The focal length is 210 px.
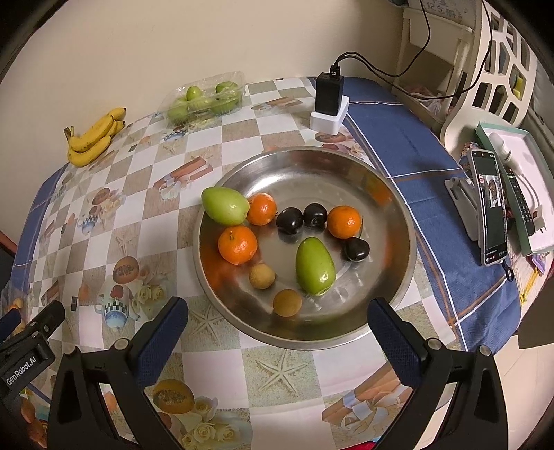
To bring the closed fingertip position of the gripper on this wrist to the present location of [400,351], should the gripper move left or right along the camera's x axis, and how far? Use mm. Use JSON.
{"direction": "right", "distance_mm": 49}

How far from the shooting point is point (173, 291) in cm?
21.8

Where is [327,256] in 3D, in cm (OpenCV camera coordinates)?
(4.7, 1.7, 19.0)

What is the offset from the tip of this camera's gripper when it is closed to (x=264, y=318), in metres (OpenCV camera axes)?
(-0.012, 0.039, 0.060)

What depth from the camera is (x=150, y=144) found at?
355 millimetres

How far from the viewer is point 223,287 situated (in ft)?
0.655

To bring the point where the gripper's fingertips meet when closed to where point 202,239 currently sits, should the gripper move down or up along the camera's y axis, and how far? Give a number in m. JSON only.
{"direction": "up", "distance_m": 0.035}

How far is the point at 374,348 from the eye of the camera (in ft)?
0.554

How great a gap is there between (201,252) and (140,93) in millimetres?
523

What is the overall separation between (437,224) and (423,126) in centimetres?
26.8

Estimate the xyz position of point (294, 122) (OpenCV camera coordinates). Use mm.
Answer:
(33, -208, 339)

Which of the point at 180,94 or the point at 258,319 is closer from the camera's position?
the point at 258,319

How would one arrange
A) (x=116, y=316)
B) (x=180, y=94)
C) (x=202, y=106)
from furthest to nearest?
(x=180, y=94)
(x=202, y=106)
(x=116, y=316)

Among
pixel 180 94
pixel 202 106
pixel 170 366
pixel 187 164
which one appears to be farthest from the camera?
pixel 180 94

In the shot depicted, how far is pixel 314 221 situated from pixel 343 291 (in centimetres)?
8.1

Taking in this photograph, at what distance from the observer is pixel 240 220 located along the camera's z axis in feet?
0.691

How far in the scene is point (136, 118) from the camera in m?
0.438

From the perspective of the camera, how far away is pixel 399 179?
26.5 cm

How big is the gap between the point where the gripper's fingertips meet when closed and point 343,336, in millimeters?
75

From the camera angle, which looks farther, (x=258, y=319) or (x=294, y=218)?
(x=294, y=218)

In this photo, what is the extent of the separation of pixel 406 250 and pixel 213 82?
1.695 ft

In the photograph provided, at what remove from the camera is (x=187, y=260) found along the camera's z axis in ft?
0.771

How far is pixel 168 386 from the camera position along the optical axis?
16.2 centimetres

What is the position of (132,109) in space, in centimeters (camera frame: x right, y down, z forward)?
(-40.0, -35.8, 41.1)

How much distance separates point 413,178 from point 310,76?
1.308ft

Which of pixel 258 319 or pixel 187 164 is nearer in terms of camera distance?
pixel 258 319

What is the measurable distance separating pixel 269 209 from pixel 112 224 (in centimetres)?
26.6
